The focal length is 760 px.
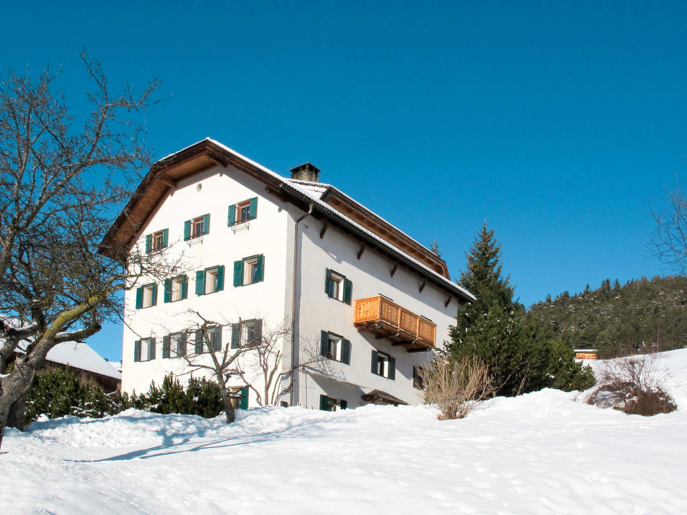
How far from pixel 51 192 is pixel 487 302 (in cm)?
2547

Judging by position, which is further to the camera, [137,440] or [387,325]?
[387,325]

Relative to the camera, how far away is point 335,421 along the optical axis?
1844cm

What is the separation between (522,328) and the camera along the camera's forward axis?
2586 centimetres

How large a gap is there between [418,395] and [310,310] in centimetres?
794

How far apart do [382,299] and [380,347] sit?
8.60 feet

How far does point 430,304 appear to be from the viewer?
113 feet

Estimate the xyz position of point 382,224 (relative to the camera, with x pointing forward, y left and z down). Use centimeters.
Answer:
(3331, -173, -143)

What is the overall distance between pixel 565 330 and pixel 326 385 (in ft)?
99.6

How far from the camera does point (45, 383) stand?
22.3 meters

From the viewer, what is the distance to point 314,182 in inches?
1318

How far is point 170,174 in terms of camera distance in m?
30.9

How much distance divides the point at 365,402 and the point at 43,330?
15.9m

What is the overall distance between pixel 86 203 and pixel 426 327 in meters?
20.6

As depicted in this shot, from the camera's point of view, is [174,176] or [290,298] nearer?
[290,298]

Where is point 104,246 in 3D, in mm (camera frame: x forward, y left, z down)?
(14078, 4453, -206)

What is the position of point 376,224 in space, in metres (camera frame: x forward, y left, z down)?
(32.84, -1.41, -1.44)

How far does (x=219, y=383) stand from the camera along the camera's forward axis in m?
18.3

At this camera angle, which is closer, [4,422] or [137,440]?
[4,422]

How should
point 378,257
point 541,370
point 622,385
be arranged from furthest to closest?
point 378,257 → point 541,370 → point 622,385

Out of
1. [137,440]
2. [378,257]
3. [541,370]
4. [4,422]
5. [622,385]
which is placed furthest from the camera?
[378,257]

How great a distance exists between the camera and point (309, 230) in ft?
90.0

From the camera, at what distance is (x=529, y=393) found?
22.4m
